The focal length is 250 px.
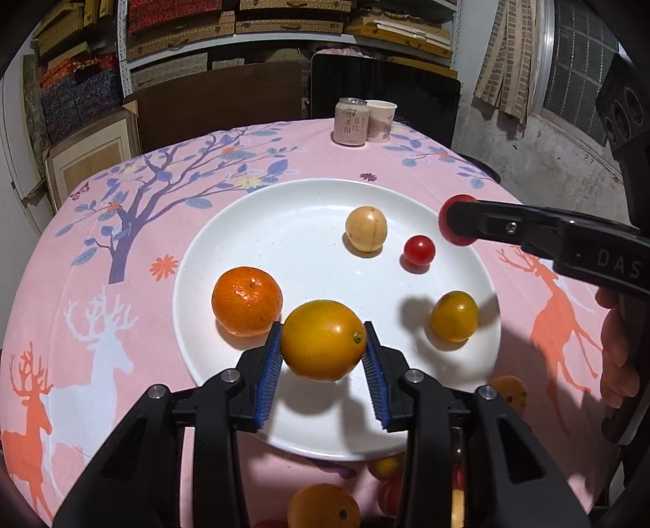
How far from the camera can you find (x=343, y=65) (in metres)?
0.915

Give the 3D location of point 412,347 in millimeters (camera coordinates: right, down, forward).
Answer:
(68, 60, 172)

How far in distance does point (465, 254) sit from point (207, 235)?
23.7cm

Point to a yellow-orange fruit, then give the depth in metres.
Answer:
(323,340), 0.097 metres

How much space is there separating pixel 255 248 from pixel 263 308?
89 mm

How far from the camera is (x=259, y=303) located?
14.9 cm

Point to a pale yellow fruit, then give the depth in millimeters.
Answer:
[365,228], 214 millimeters

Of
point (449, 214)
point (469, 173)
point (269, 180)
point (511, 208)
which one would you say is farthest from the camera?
point (469, 173)

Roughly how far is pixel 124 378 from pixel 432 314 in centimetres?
24.6

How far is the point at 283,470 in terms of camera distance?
115mm

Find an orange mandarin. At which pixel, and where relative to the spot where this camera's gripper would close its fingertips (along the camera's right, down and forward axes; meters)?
[246, 301], offset (-0.045, -0.014, 0.015)

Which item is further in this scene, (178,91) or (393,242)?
(178,91)

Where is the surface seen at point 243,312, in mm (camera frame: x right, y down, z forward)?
(-47, 27, 145)

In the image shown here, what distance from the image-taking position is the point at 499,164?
3.862 ft

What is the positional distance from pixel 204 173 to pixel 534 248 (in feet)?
1.352

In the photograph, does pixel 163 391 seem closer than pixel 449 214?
Yes

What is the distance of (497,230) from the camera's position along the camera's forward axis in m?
0.096

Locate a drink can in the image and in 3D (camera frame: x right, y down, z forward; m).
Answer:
(351,121), at (0.055, -0.268, 0.400)

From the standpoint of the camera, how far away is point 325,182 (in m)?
0.264

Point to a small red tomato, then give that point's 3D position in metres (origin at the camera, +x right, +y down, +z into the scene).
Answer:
(419, 250), at (0.087, -0.015, 0.208)

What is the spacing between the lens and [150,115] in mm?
820

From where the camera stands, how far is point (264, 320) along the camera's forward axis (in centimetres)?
15.2

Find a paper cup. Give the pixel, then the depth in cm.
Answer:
(380, 121), 42.7 cm
